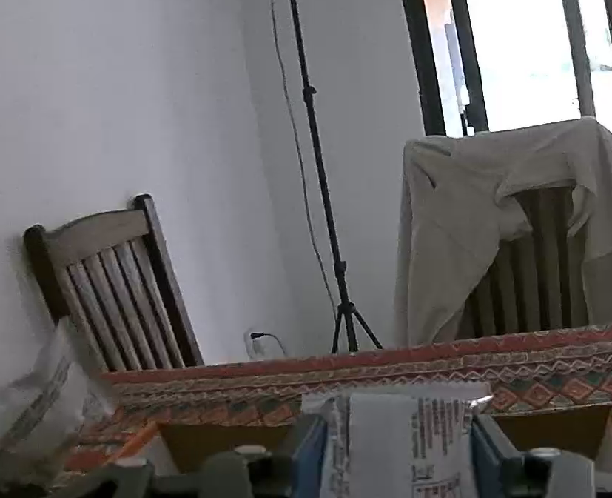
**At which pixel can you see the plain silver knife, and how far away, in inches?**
There isn't a plain silver knife in this view.

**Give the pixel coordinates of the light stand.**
308,97

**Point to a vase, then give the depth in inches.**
There isn't a vase in this view.

